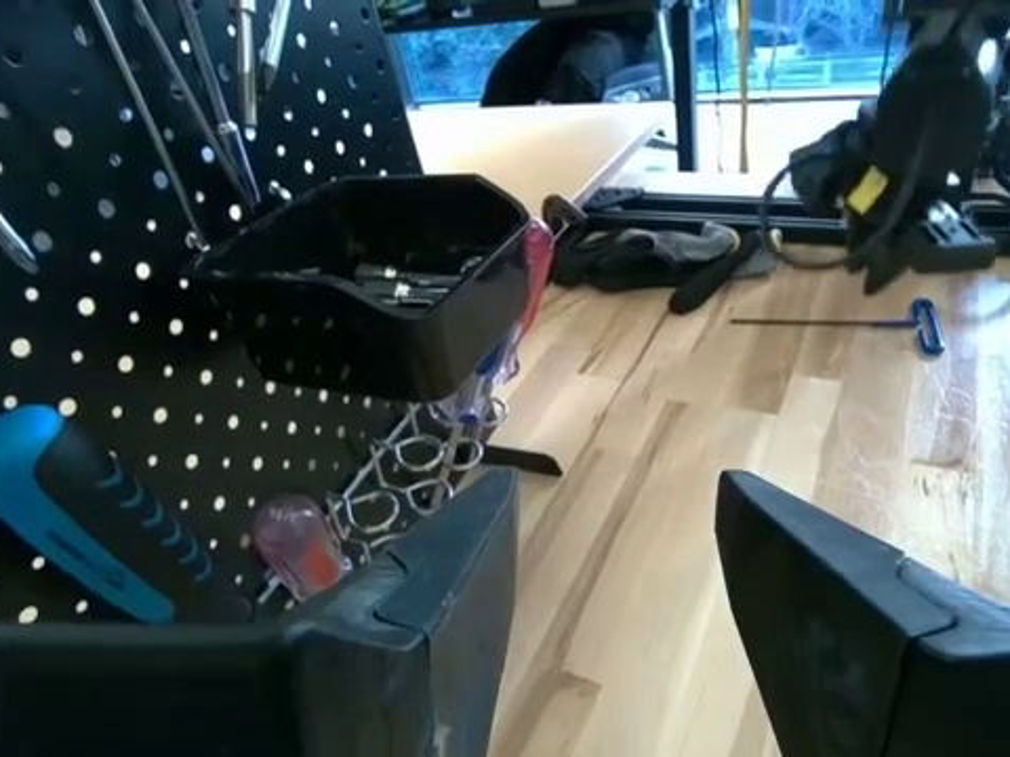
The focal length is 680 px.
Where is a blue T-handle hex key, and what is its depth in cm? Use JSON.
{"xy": [922, 318], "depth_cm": 58.6}
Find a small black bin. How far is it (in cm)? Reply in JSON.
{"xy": [430, 223], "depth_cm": 31.5}
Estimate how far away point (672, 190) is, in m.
0.880
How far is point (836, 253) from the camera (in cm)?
70.3
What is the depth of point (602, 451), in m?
0.527
